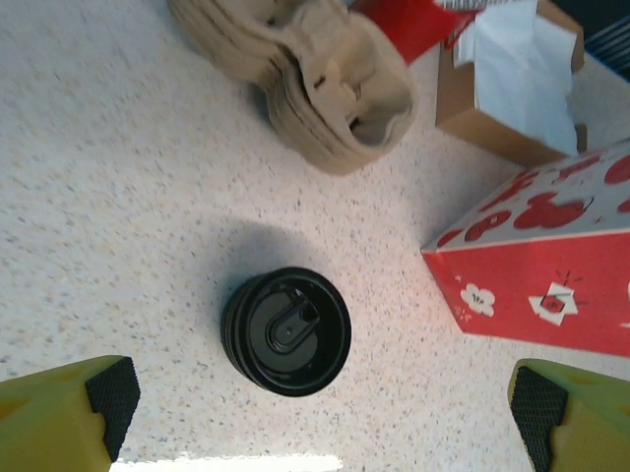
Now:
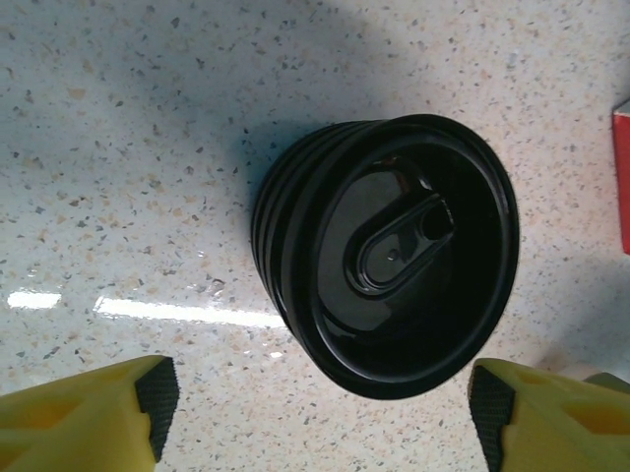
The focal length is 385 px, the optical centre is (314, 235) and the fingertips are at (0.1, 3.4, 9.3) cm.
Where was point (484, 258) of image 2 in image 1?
[335, 328]
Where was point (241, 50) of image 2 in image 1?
[212, 246]
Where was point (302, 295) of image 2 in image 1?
[246, 352]
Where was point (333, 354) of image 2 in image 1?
[265, 377]
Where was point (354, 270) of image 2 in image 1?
[271, 339]
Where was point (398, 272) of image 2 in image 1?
[293, 338]
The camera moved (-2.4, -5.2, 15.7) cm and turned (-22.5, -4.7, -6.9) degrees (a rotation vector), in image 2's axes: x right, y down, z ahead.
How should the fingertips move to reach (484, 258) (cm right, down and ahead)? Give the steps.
Same point in image 1: (335, 328)
Lens distortion: small
With the camera's turn undone = (335, 328) rotated by (22.5, 4.7, 6.9) degrees = (364, 179)
Disparity in x = 364 - 484 = -120 px
Pixels from centre = 364 - 314 = 50 px
Depth = (focal length · move right - pixels from centre · move ahead) / disparity = (385 · (-2.4) - 50 · 15.7) / (-120) = (-924 - 785) / (-120) = -1709 / (-120) = 14.2 cm
Right of the camera = (x - centre x) · depth / focal length = (484 - 314) · 14.2 / 385 = 6.3 cm
Down from the camera = (y - centre y) · depth / focal length = (258 - 235) · 14.2 / 385 = 0.8 cm
Offset = (right, down, depth) - fingertips = (6.3, 0.8, 14.2) - (0.1, 3.4, 9.3) = (6.2, -2.6, 4.9) cm
If I closed now, would that point be between the fingertips? no
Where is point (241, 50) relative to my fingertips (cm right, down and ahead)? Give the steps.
Same point in image 1: (212, 246)
Lens distortion: small, but the shift is too small to rely on once the turn is undone
Depth by eye ≈ 14.9 cm
Right of the camera = (x - centre x) · depth / focal length = (241 - 314) · 14.9 / 385 = -2.8 cm
Down from the camera = (y - centre y) · depth / focal length = (50 - 235) · 14.9 / 385 = -7.2 cm
Offset = (right, down, depth) - fingertips = (-2.8, -7.2, 14.9) - (0.1, 3.4, 9.3) = (-2.9, -10.6, 5.6) cm
If I closed now, would that point be between the fingertips? no
